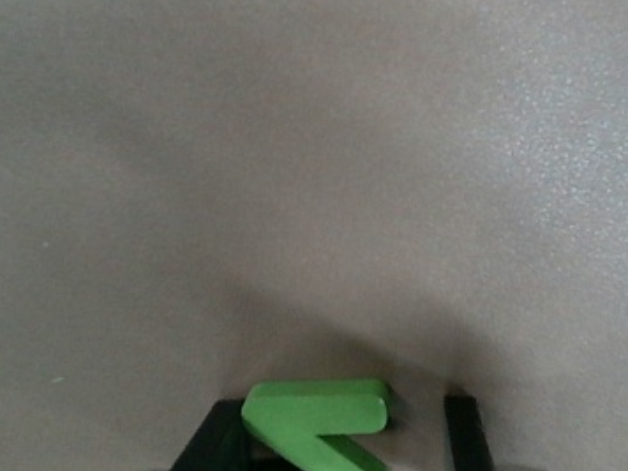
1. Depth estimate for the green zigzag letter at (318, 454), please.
Somewhere near 15.1 centimetres.
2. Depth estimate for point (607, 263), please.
Somewhere near 14.4 centimetres.
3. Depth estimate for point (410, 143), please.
Somewhere near 14.3 centimetres.
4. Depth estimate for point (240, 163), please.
Somewhere near 14.7 centimetres.
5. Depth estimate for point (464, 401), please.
Somewhere near 15.1 centimetres.
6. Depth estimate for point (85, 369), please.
Somewhere near 16.1 centimetres.
